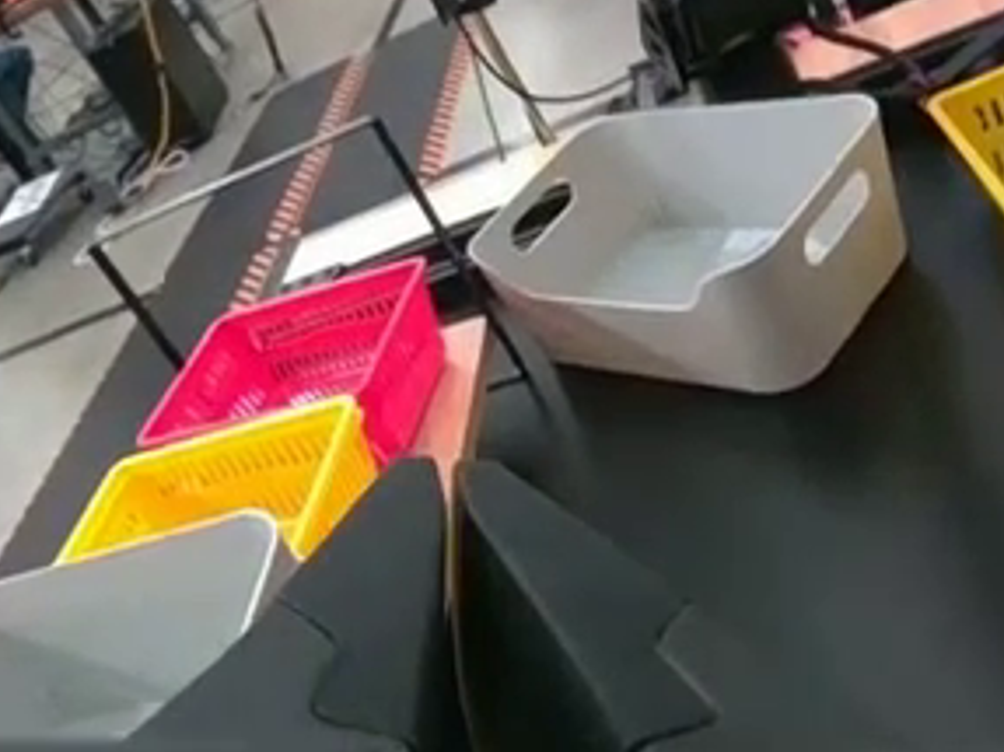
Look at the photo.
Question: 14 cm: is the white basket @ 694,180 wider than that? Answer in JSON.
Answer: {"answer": true}

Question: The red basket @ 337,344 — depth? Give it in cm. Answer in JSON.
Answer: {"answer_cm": 65.0}

